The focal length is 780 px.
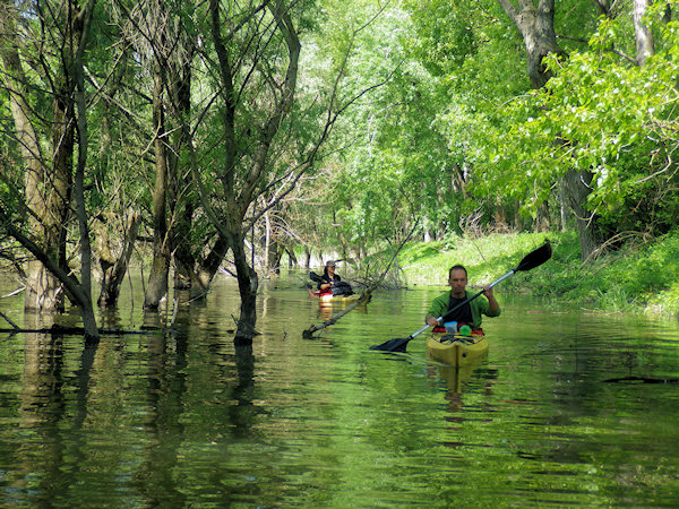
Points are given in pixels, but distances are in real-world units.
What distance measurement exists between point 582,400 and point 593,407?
1.15 feet

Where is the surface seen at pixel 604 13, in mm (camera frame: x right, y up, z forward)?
(6698, 6098, 19750)

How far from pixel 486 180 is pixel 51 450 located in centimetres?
1394

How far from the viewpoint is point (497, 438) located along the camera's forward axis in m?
5.63

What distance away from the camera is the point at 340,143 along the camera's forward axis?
35.7m

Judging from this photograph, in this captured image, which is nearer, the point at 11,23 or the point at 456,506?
the point at 456,506

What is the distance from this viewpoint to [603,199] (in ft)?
46.5

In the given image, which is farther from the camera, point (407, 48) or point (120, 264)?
point (407, 48)

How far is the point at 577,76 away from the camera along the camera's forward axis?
13688 mm

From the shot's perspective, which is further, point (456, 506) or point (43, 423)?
point (43, 423)

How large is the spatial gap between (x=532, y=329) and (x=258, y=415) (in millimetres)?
8290

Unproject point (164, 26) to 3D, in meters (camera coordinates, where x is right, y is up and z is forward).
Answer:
(-2.28, 2.97, 10.20)

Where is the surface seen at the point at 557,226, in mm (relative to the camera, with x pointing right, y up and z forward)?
(10362, 1319, 37219)

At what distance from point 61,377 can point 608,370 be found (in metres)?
6.14

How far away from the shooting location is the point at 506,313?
16703 millimetres

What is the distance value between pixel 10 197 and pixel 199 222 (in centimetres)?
835

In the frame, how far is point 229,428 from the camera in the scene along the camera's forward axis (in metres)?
5.88

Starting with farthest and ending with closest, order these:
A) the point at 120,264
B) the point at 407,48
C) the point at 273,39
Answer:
the point at 407,48, the point at 120,264, the point at 273,39

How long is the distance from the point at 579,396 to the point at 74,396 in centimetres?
471

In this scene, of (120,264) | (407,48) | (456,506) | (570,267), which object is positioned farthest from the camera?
(407,48)

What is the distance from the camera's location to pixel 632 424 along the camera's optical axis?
611 cm

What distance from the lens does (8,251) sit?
1377 centimetres

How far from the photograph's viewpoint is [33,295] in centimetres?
1460
